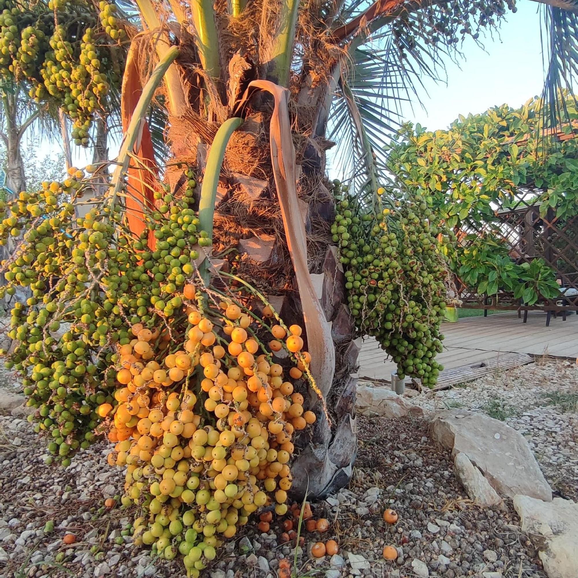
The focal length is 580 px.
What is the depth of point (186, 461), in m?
0.939
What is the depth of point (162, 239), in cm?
101.6
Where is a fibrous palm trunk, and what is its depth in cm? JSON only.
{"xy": [275, 271], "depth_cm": 125.5}
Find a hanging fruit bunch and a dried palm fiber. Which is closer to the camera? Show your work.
Hanging fruit bunch: at (207, 422), depth ~ 98.7 cm
Dried palm fiber: at (144, 151), depth ~ 138.6 cm
Compare the depths: 98.7 < 138.6
Closer to the camera: hanging fruit bunch
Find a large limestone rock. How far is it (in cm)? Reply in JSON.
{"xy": [492, 451], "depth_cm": 147.8}
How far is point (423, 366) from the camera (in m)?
1.346
